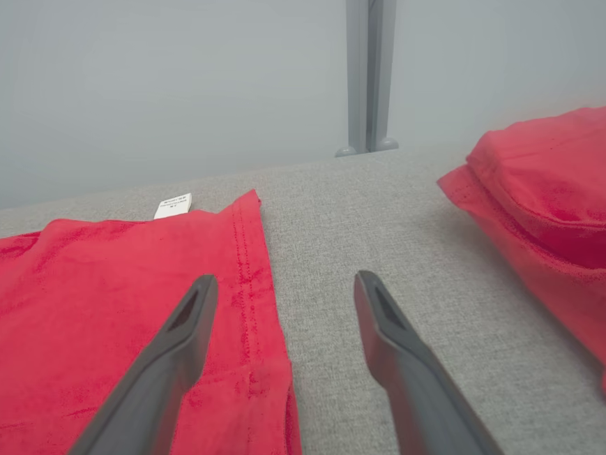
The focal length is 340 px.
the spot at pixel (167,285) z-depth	0.19 metres
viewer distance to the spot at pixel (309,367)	0.15 metres
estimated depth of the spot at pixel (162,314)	0.17 metres
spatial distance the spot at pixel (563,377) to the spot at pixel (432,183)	0.16 metres
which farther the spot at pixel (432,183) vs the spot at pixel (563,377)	The spot at pixel (432,183)
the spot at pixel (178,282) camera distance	0.19 metres
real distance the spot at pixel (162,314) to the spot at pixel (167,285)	0.02 metres
